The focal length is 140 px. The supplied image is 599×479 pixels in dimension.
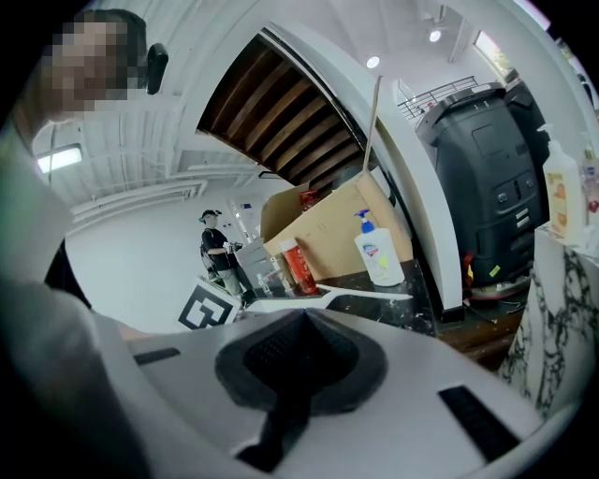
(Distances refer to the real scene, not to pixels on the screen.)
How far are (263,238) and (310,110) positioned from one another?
1.628 metres

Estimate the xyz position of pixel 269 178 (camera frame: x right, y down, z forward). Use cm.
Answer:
(-83.2, -141.5, 318.9)

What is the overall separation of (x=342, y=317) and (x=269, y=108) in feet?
6.655

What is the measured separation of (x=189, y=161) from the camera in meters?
1.676

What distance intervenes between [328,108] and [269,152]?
0.964 meters

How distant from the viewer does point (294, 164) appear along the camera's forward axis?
2130 mm

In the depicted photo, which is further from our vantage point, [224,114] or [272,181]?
[272,181]

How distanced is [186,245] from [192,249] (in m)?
0.113

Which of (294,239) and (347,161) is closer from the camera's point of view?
(294,239)

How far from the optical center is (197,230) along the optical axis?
2.144m

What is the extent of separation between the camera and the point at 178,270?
1.741 metres

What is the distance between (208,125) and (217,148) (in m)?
0.367

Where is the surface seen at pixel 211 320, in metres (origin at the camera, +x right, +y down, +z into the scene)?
(-0.104, 0.095, 0.130)

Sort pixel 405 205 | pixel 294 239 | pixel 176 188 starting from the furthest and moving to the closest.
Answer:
pixel 176 188 → pixel 405 205 → pixel 294 239

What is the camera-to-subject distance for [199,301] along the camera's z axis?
13.2 cm

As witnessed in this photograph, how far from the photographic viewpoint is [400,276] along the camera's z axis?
11.52 inches

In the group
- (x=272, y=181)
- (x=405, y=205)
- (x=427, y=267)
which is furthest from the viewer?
(x=272, y=181)

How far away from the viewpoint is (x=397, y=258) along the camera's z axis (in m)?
0.297

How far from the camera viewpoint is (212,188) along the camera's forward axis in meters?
2.551

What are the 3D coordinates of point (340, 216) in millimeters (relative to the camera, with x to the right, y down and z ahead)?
(106, -59, 398)

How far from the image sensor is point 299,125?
1.455 meters

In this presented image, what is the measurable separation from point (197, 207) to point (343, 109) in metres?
2.995

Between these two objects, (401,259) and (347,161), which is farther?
(347,161)
